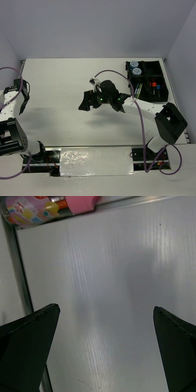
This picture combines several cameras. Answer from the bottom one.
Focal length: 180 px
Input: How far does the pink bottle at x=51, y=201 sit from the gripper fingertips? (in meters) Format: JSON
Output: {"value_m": 0.167}
